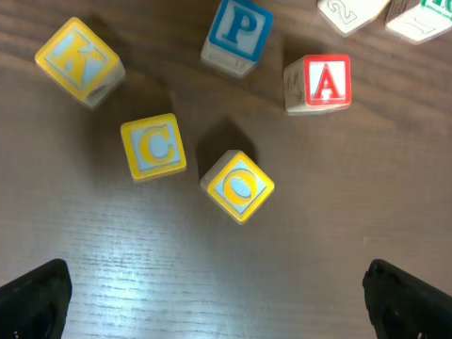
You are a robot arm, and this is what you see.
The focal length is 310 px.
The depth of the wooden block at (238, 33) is 16.6 centimeters.
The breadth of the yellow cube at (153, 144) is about 2.9 centimeters.
